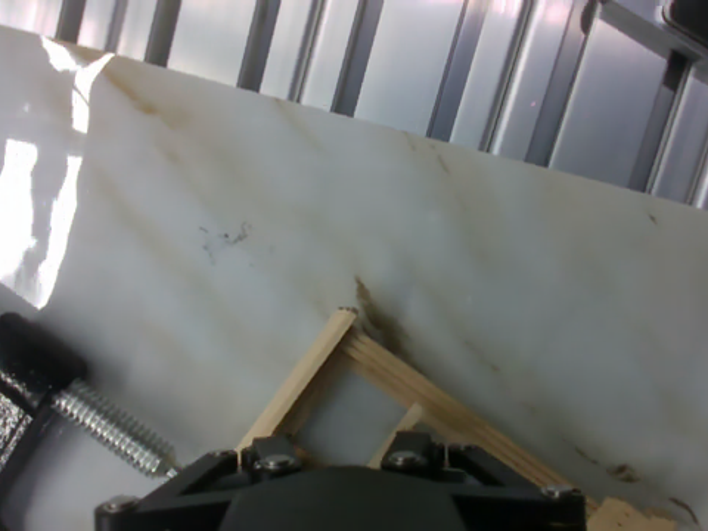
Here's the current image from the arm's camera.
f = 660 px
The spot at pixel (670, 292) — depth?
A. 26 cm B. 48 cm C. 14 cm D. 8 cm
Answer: A.
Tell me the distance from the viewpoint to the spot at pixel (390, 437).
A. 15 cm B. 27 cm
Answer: B.
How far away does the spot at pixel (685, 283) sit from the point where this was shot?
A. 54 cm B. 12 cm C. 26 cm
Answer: C.
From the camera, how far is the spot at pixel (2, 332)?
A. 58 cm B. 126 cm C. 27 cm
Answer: C.
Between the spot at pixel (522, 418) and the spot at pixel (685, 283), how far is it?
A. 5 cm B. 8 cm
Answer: B.
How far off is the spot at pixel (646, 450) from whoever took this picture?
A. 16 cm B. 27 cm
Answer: B.
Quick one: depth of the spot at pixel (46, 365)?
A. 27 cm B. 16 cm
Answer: A.
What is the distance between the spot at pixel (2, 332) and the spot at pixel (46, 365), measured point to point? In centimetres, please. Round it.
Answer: 2 cm
